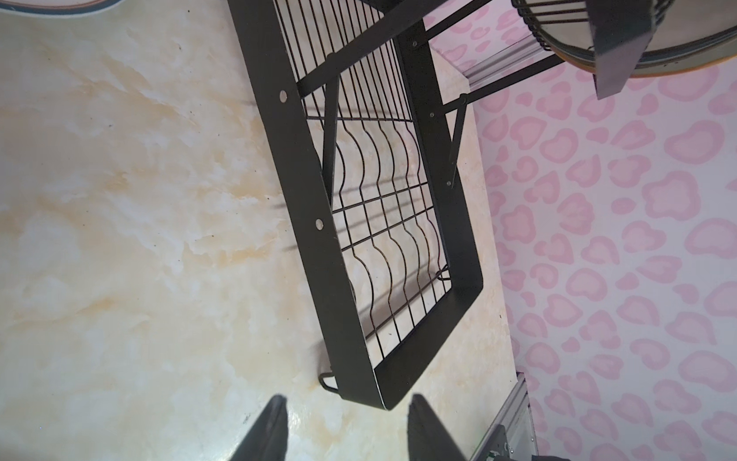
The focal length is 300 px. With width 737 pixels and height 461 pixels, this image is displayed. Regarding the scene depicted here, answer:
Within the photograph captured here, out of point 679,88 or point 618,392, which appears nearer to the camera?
point 679,88

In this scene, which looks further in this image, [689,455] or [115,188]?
[689,455]

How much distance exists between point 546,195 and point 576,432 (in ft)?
1.74

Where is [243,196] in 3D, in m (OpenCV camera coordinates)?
(-0.109, -0.027, 0.250)

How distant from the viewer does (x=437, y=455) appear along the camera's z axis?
0.219 feet

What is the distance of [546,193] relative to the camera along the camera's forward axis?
743 millimetres

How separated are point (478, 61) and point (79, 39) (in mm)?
800

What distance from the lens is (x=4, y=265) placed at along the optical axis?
0.14 meters

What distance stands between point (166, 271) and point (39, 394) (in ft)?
0.28

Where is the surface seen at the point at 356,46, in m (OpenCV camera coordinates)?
(-0.008, -0.105, 0.186)

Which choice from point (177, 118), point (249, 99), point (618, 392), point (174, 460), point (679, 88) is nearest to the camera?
point (174, 460)

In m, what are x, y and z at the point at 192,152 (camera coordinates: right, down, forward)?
(-0.137, -0.056, 0.222)

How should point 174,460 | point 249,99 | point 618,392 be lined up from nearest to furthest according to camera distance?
point 174,460 → point 249,99 → point 618,392

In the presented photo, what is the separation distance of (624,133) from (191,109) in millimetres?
798

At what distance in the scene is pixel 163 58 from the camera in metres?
0.22

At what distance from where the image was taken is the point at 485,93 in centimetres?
39.8

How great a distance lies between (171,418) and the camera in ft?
0.60

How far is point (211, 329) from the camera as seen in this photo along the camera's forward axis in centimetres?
21.1

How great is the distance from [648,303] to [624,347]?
10.1 centimetres

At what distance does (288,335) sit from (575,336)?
28.82 inches

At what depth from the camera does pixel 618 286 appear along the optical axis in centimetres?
67.4

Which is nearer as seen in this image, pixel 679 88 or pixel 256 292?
pixel 256 292

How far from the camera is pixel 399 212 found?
1.402ft
